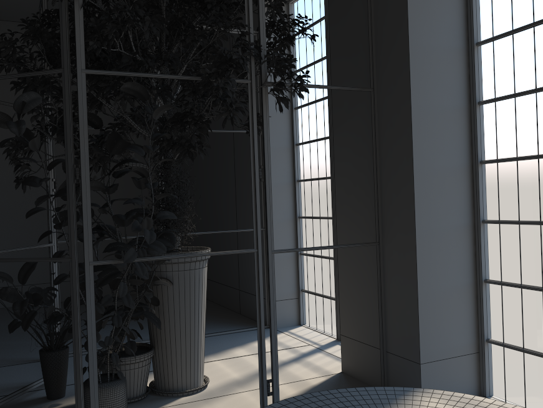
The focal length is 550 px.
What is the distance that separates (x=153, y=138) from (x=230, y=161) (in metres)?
4.02

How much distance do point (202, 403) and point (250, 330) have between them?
2.25 m

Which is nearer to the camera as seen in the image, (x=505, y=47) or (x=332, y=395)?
(x=332, y=395)

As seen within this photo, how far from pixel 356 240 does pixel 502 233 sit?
3.55ft

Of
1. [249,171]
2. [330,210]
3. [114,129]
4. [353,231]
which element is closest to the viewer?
[114,129]

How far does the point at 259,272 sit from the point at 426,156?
1398mm

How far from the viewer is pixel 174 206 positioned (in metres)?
4.28

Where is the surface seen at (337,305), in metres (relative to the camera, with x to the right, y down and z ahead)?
(0.68, 1.04, 5.68)

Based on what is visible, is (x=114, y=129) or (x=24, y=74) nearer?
(x=24, y=74)

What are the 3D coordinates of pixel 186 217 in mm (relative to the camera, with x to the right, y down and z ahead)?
(-672, 106, 4373)

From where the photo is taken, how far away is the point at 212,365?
497 centimetres

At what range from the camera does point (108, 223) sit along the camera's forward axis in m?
8.93

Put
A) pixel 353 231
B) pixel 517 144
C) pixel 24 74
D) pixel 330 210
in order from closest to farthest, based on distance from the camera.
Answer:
1. pixel 24 74
2. pixel 517 144
3. pixel 353 231
4. pixel 330 210

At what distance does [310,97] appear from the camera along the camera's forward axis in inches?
240

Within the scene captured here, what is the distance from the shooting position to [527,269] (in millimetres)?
3640

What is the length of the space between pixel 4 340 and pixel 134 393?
2.87 m

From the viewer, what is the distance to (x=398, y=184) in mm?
3905

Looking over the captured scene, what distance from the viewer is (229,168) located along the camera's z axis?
734cm

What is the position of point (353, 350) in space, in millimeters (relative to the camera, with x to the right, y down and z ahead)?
(663, 1192, 4497)

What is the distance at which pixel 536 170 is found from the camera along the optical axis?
355 centimetres

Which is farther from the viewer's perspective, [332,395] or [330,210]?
[330,210]

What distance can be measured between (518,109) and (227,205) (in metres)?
4.46

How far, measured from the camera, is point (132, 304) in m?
3.70
